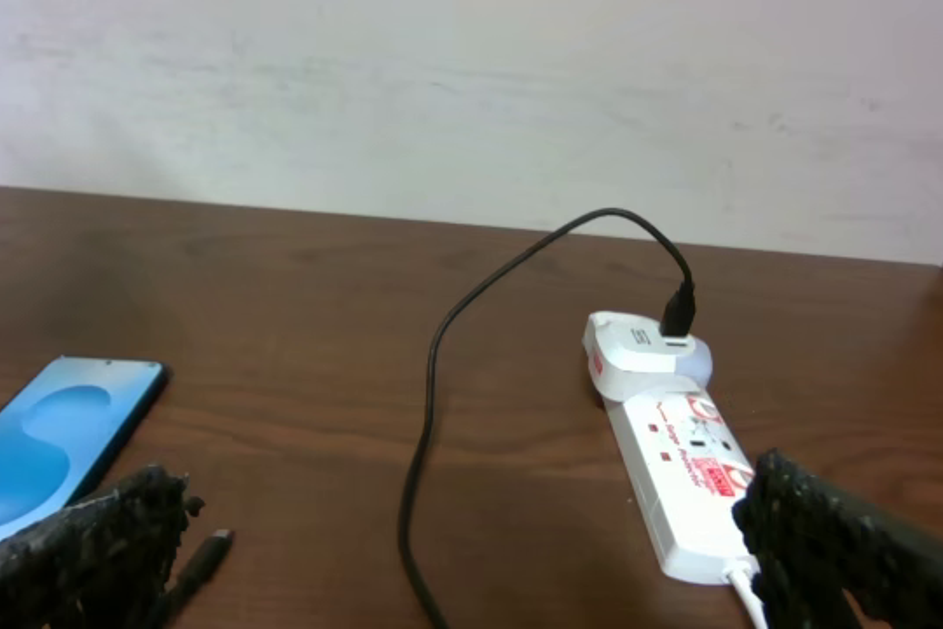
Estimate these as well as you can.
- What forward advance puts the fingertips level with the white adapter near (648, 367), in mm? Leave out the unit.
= 227
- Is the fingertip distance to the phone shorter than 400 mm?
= yes
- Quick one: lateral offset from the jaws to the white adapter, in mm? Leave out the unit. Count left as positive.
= -118
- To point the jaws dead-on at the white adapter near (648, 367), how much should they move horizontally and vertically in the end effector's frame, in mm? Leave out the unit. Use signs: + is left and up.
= (-118, -102)
